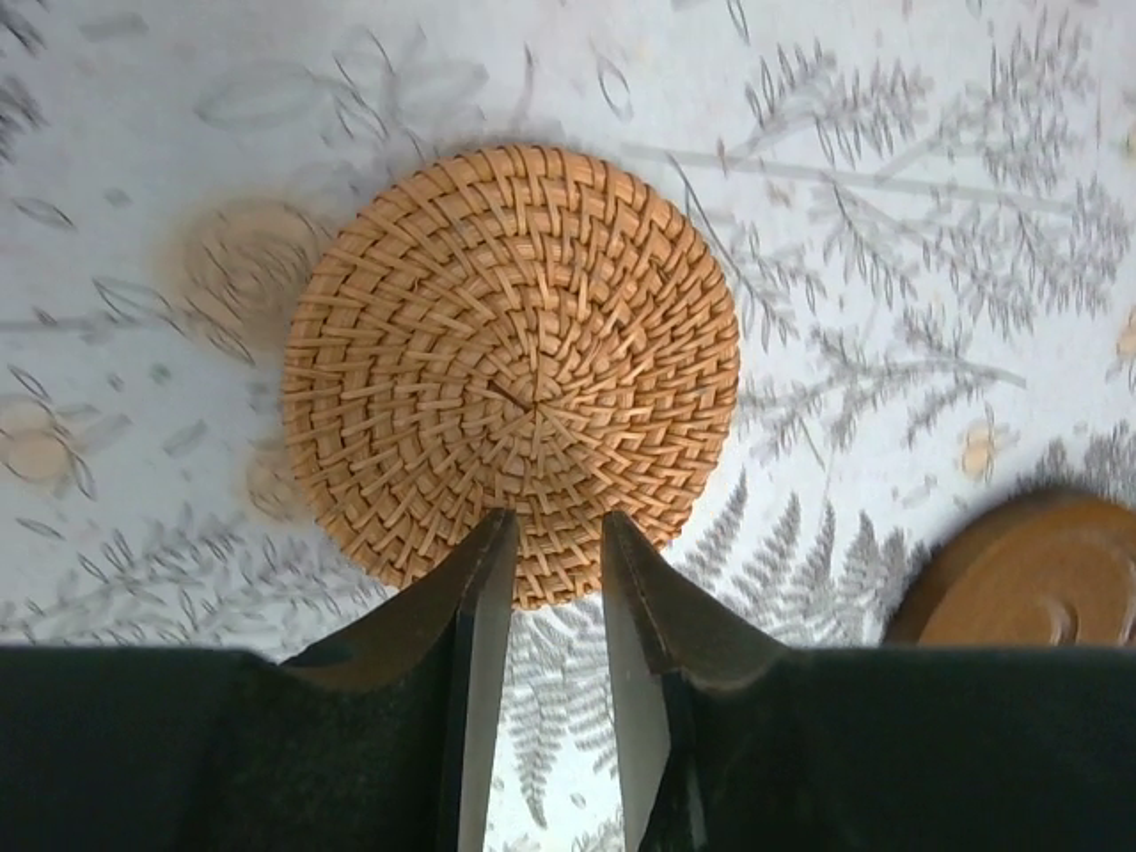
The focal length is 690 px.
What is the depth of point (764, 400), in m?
0.169
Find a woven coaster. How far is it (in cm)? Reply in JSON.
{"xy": [515, 338], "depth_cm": 13.8}
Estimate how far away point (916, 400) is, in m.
0.185
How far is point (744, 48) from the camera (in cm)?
14.1
